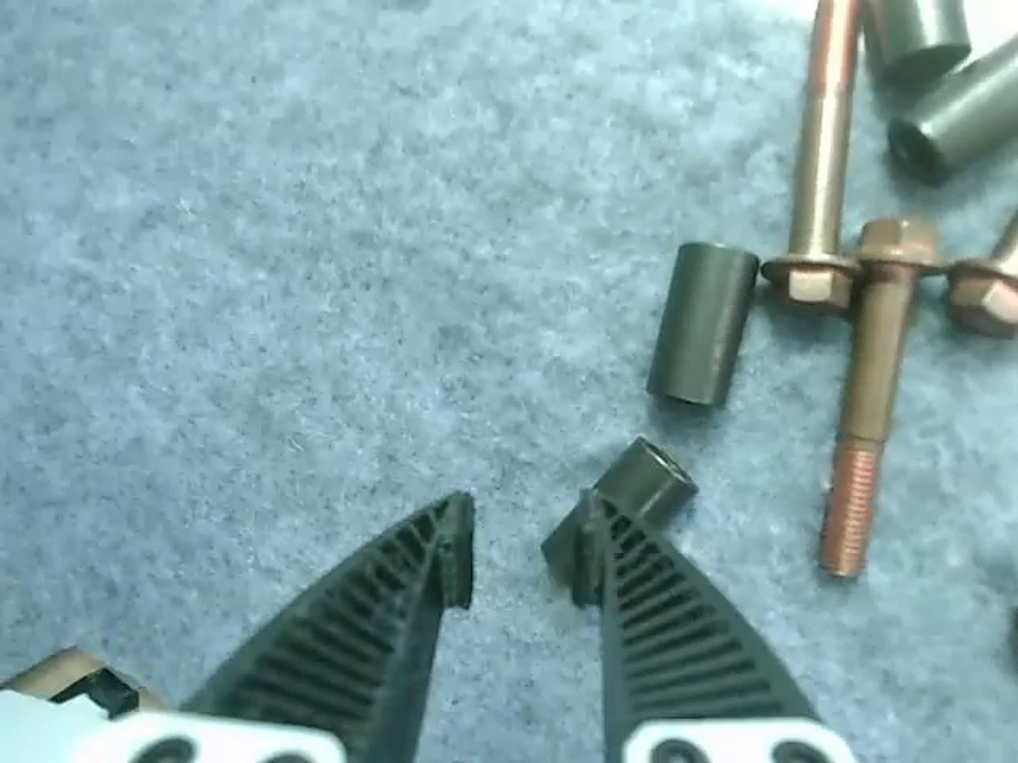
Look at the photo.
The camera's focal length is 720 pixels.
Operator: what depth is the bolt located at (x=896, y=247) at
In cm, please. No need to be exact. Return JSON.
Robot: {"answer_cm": 14}
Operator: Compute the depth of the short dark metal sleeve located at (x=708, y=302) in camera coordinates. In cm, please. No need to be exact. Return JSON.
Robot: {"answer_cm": 15}
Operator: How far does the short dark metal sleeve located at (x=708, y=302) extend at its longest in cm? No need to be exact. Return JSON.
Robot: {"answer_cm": 3}
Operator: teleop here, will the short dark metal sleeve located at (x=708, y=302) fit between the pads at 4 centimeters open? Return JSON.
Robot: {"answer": true}
